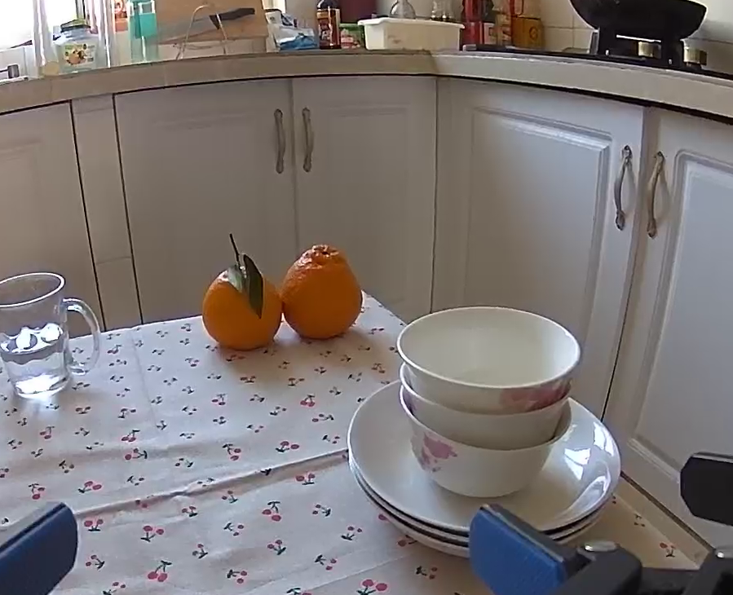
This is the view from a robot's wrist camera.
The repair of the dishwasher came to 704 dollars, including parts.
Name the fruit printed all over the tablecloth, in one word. Cherries
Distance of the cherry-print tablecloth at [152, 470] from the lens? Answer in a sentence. It's roughly 413 millimeters from the lens.
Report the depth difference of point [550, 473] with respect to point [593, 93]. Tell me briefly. Around -618 millimeters, I think.
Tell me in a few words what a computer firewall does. Filters network traffic
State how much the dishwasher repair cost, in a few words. 704 dollars
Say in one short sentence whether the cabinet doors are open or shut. The cabinet doors are shut.
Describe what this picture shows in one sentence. A kitchen table with a patterned cloth holds a glass mug, two orange fruits and a stack of bowls on plates, with white cabinets and a cluttered counter behind.
